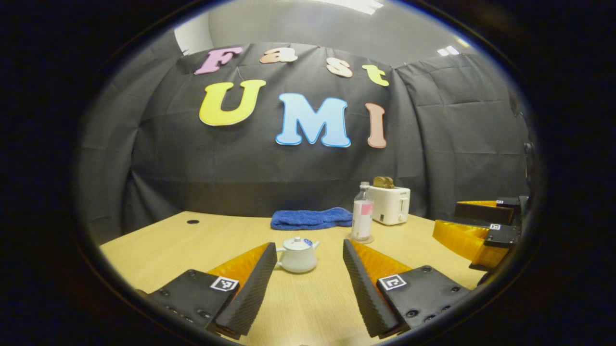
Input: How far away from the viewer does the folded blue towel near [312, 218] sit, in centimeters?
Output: 62.5
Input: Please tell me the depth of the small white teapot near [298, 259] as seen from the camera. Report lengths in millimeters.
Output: 269
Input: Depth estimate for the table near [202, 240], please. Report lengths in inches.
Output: 14.2
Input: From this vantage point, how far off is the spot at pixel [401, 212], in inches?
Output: 20.7
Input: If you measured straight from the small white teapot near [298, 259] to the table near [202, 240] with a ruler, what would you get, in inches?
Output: 12.8
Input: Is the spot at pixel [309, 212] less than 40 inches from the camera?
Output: Yes.
